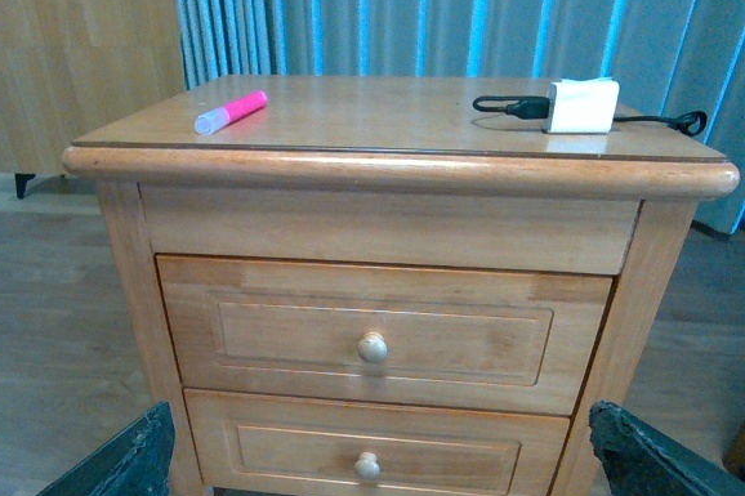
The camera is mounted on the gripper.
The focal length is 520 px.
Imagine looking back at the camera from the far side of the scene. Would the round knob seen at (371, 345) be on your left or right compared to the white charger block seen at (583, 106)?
Right
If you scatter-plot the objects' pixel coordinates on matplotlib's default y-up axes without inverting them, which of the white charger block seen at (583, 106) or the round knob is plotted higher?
The round knob
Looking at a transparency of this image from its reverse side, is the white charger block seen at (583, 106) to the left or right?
Left
